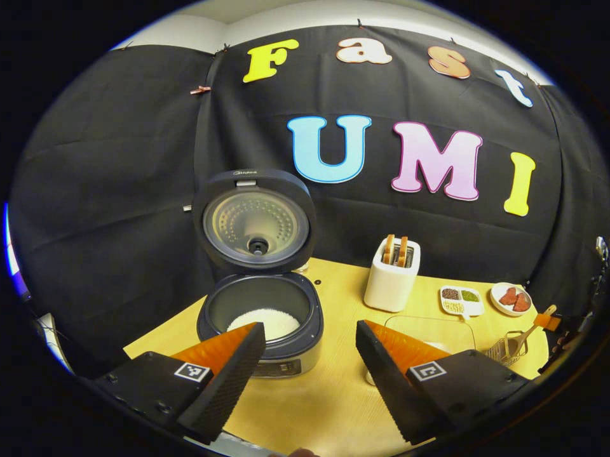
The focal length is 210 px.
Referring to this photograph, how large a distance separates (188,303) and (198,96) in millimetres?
1256

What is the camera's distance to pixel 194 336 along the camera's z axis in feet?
1.269

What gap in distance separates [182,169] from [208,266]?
0.604m

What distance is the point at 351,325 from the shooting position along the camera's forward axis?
17.87 inches

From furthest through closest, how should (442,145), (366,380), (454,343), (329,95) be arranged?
1. (329,95)
2. (442,145)
3. (454,343)
4. (366,380)

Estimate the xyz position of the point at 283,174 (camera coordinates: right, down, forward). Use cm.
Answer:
(-3.3, -9.5, 30.5)

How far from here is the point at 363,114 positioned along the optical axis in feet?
2.000

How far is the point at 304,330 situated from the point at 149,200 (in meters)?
0.851

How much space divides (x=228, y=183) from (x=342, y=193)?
523 mm

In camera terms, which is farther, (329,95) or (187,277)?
(187,277)

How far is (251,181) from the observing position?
298mm

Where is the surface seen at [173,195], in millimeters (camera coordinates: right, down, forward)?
(-612, -180, 795)

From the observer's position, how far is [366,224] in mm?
745

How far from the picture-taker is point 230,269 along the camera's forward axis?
0.429m

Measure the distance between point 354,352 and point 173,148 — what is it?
3.605ft

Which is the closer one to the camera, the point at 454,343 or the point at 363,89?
the point at 454,343

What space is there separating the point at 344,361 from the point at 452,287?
46.9cm

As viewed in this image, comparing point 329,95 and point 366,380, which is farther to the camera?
point 329,95

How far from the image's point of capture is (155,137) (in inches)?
24.84

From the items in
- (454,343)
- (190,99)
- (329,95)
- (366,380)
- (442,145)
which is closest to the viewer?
(366,380)

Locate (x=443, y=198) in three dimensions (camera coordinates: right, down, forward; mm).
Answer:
(499, -127, 602)

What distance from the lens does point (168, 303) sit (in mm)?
794

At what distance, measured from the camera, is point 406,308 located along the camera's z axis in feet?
1.634
